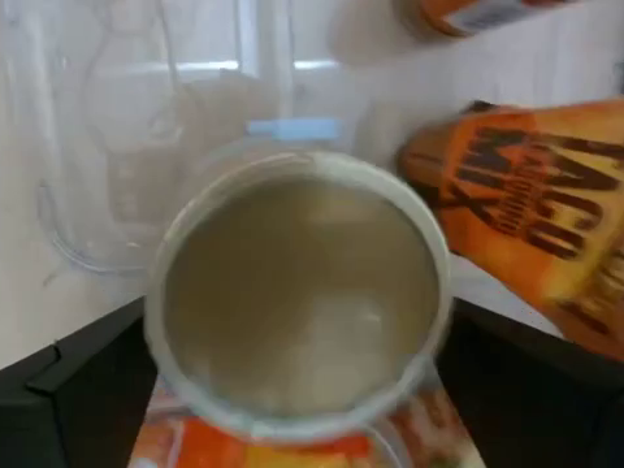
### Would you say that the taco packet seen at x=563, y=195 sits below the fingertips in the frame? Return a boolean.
False.

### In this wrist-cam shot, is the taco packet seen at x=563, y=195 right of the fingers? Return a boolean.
True

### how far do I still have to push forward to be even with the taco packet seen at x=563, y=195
1.5 cm.

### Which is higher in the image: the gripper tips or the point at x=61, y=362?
The gripper tips.

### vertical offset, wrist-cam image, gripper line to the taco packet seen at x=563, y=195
Up by 2.6 cm.

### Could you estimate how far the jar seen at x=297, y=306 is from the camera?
8.8 cm.

